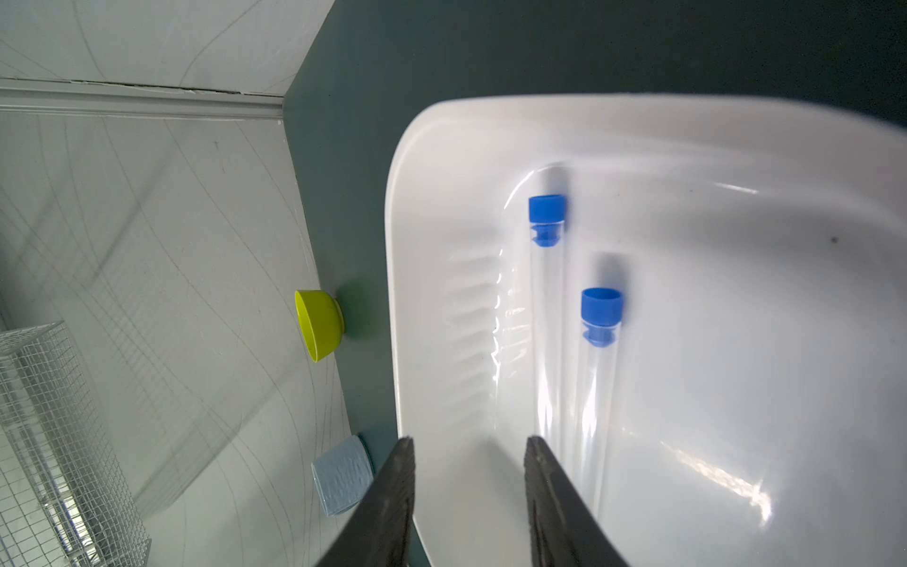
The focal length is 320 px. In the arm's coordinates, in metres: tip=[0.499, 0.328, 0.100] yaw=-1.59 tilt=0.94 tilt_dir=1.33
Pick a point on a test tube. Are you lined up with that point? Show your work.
Test tube: pixel (603, 302)
Spot straight below the gripper: (614, 365)
Gap right in the picture ~ -0.003 m
Gap up in the picture ~ 0.030 m
Picture right, in the arm's axes = (cos(yaw), sin(yaw)) = (cos(-1.59), sin(-1.59)) = (-0.019, -1.000)
Picture up, in the arm's axes = (-sin(yaw), cos(yaw)) = (1.000, -0.019)
Move = gap right * picture right + gap up * picture up = -0.003 * (-0.019, -1.000) + 0.030 * (1.000, -0.019) = (0.030, 0.002) m
Goal = tip + move = (0.499, 0.328) + (0.030, 0.002) = (0.529, 0.330) m
Length of the move = sqrt(0.030**2 + 0.002**2) = 0.030 m
Lined up (within 0.02 m)? 0.030 >= 0.02, so no
